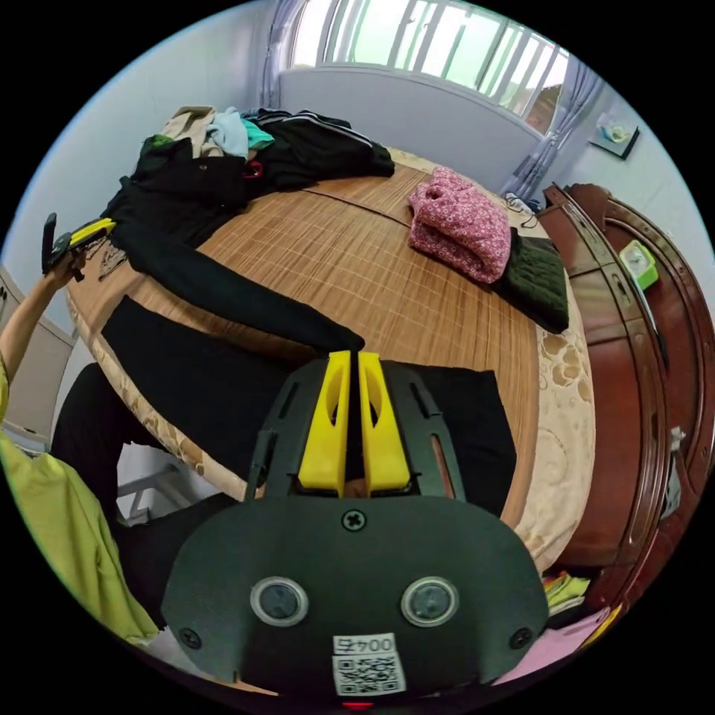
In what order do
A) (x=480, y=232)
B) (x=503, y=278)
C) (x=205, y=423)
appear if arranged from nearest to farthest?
(x=205, y=423) → (x=480, y=232) → (x=503, y=278)

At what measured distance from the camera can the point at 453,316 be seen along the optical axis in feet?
1.677

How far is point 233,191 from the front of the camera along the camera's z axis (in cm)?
45.7

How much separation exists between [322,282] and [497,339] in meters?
0.503

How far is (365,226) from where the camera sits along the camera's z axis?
0.575 metres

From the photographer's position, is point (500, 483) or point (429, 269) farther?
point (429, 269)

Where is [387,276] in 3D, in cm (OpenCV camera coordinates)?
(7.1, -22.0, 51.4)

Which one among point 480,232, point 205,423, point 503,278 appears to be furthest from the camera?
point 503,278

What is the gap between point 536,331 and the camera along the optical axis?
56.2cm

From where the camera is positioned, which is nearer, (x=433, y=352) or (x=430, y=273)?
(x=433, y=352)

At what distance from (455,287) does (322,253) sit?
0.391 m

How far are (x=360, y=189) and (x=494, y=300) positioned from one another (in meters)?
0.660

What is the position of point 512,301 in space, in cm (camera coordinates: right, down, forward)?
(51.3, -20.1, 57.3)

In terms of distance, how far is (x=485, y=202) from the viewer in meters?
0.450

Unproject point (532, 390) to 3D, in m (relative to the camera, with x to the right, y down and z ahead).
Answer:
(0.500, 0.086, 0.473)

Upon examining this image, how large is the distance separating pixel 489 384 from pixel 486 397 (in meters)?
0.036

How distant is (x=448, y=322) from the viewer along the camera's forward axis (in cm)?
50.0

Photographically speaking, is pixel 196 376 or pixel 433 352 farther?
pixel 433 352

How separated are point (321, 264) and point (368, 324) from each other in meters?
0.209

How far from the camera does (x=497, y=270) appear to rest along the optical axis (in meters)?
0.485

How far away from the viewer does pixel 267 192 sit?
0.577m

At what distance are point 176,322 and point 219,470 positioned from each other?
0.343 m

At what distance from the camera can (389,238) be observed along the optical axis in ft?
1.879
